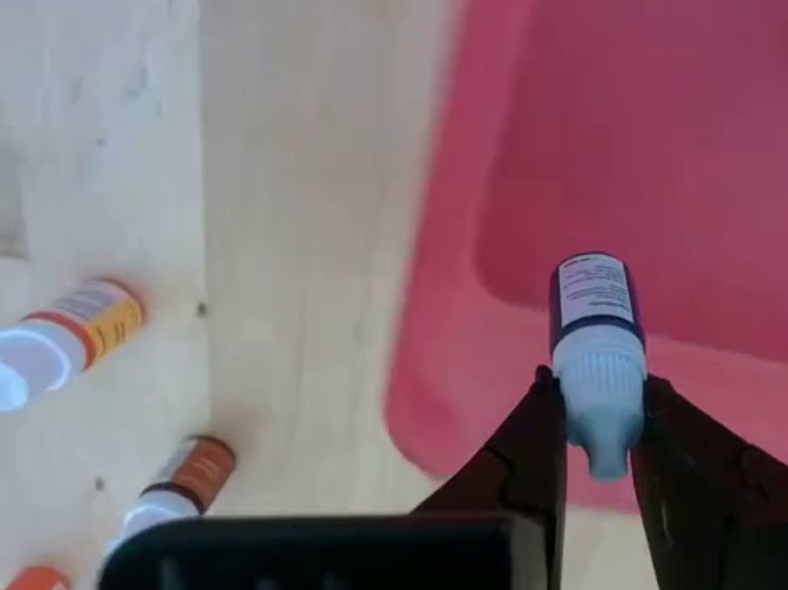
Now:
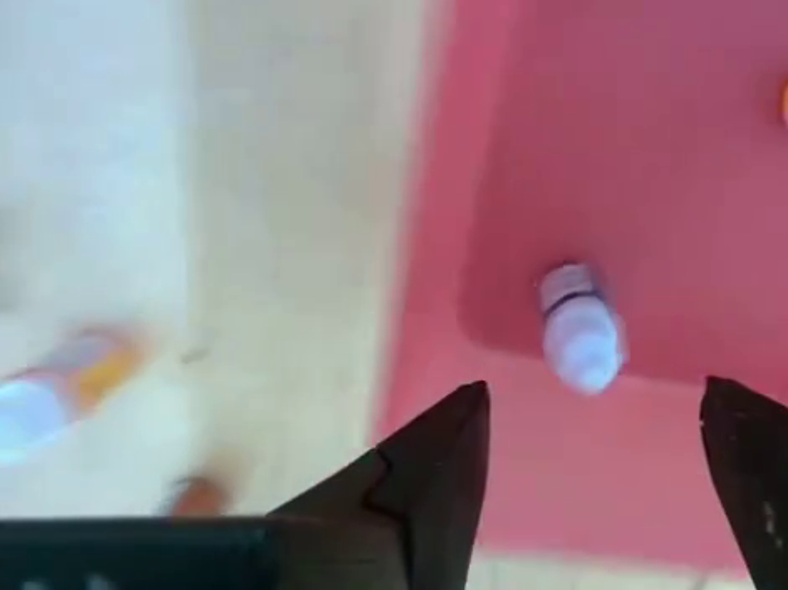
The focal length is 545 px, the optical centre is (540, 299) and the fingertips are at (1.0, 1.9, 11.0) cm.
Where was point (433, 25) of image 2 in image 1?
out of view
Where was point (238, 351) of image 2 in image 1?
[249, 304]
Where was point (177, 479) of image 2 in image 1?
[186, 436]
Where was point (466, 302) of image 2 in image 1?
[481, 247]
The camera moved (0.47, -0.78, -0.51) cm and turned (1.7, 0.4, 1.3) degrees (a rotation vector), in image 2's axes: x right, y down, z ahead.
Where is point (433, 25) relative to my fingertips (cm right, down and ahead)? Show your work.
In image 1: out of view, so can't triangulate
Depth ~ 13.3 cm
Right of the camera = (x - centre x) * depth / focal length = (433 - 540) * 13.3 / 545 = -2.6 cm
Down from the camera = (y - centre y) * depth / focal length = (25 - 299) * 13.3 / 545 = -6.7 cm
Offset = (right, down, depth) - fingertips = (-2.6, -6.7, 13.3) - (1.0, 1.9, 11.0) = (-3.6, -8.6, 2.3) cm
Between the fingers? no
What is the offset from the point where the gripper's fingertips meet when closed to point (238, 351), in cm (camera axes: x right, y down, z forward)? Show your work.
In image 1: (249, 304)
Lens distortion: small
Without the rotation = (249, 304) rotated by (-1.7, -0.4, -1.3) degrees = (244, 327)
Shift in y = 327 - 351 = -24 px
Pixels from centre = 327 - 299 = 28 px
Depth = (focal length * move down - pixels from centre * move ahead) / shift = (545 * (-0.78) - 28 * (-0.51)) / (-24) = (-425.1 - (-14.28)) / (-24) = -410.82 / (-24) = 17.1 cm
Right of the camera = (x - centre x) * depth / focal length = (238 - 540) * 17.1 / 545 = -9.5 cm
Down from the camera = (y - centre y) * depth / focal length = (351 - 299) * 17.1 / 545 = 1.6 cm
Offset = (right, down, depth) - fingertips = (-9.5, 1.6, 17.1) - (1.0, 1.9, 11.0) = (-10.5, -0.3, 6.1) cm
Between the fingers? no
